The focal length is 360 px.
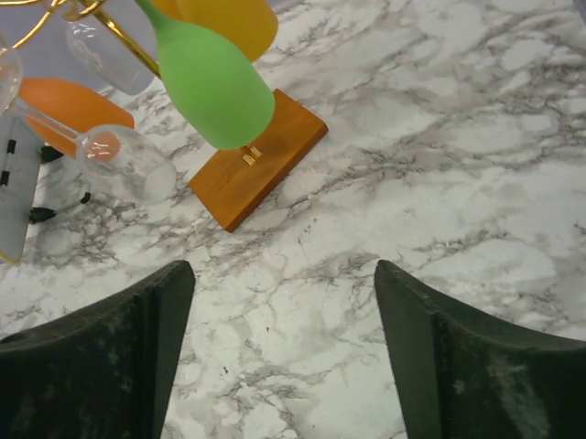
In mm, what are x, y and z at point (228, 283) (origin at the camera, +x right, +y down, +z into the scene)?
(-96, 87, 512)

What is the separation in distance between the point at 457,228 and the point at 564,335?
144 mm

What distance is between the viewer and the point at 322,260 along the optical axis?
1.530 feet

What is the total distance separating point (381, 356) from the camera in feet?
1.316

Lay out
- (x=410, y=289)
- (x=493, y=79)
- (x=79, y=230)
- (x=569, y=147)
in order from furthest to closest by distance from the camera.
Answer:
(x=79, y=230) > (x=493, y=79) > (x=569, y=147) > (x=410, y=289)

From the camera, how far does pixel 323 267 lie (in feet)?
1.519

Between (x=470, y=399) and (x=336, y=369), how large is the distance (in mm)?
375

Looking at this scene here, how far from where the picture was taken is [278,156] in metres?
0.523

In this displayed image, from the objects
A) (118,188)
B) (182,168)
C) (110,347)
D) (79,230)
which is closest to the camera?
(110,347)

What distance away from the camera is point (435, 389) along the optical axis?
0.273ft

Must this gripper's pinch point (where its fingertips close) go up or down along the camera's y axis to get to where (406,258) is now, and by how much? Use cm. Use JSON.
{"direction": "down", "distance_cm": 2.4}

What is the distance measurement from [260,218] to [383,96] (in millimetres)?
248

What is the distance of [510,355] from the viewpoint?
53 mm

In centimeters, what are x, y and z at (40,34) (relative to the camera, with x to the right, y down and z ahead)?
(-49.3, -36.3, 68.5)

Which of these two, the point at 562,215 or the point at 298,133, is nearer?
the point at 562,215

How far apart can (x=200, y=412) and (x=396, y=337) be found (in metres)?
0.435

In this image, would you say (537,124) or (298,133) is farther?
(298,133)

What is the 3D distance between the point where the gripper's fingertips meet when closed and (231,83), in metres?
0.205

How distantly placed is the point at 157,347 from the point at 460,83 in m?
0.497

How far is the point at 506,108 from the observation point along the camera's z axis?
43.6cm

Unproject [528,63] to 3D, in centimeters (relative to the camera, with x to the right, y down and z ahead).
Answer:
(29.1, -19.9, 44.3)

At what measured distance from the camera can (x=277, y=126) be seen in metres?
0.543

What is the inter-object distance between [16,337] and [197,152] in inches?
22.90

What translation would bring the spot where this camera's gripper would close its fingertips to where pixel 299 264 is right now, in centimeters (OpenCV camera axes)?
(1.1, 3.7, 32.9)

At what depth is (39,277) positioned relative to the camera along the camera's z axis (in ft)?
2.247

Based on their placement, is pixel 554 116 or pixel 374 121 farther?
pixel 374 121

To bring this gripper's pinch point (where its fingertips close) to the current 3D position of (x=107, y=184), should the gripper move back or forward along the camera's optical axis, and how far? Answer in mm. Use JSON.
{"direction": "forward", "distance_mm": 204}
